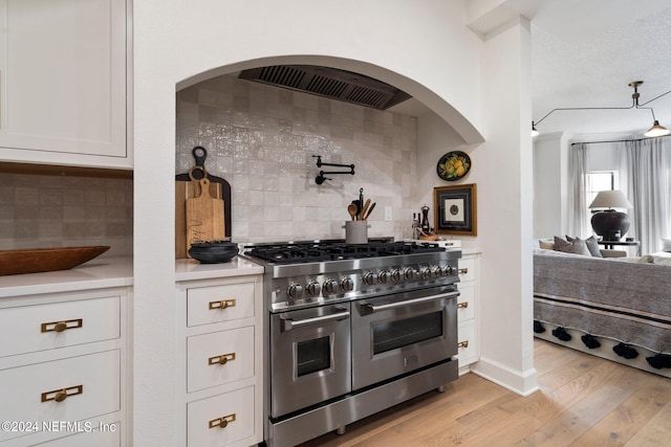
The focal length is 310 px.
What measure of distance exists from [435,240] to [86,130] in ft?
7.21

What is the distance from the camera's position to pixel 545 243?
171 inches

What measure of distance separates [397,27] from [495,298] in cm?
190

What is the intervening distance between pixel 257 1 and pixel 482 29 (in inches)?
65.4

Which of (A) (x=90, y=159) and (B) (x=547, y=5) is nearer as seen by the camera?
(A) (x=90, y=159)

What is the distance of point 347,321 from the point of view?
1599 mm

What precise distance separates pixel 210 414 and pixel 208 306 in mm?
467

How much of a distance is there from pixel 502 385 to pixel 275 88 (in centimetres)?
258

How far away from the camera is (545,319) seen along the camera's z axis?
293 cm

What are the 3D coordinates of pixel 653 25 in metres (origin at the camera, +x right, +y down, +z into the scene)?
(2.37, -1.48, 2.34)

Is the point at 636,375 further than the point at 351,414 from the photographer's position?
Yes

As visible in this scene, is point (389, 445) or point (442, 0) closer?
point (389, 445)

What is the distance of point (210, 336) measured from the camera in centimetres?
134

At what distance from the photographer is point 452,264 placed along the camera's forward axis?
6.73 ft

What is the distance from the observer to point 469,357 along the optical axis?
88.0 inches

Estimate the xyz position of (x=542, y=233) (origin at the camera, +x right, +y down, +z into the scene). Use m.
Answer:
(3.90, 0.20, 5.91)

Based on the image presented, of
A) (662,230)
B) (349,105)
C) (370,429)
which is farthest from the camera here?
(662,230)

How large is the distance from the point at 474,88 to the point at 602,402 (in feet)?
7.19

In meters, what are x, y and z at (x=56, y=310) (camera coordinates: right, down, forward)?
(-0.96, 0.30, 1.08)

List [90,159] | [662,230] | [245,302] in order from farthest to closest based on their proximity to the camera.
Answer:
[662,230] → [245,302] → [90,159]

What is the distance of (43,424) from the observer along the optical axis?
106 cm

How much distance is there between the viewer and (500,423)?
1.75 meters

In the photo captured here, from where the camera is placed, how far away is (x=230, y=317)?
139 cm
